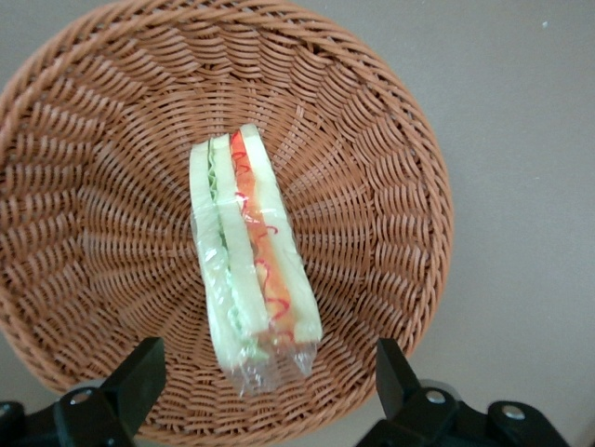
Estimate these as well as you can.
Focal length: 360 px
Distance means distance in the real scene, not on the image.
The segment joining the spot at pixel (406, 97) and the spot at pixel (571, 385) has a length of 12 in.
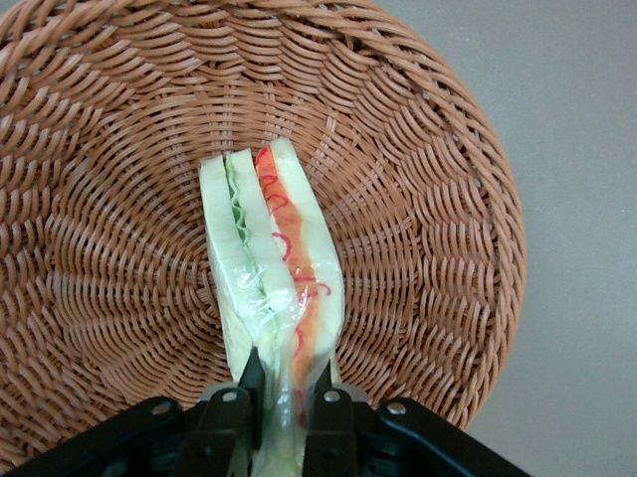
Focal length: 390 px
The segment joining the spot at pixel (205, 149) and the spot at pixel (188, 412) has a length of 5 in.
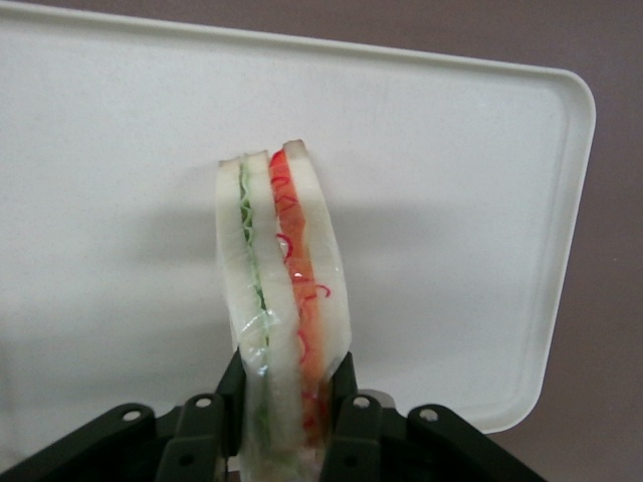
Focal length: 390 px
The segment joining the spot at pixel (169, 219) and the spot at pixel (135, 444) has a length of 6 in.
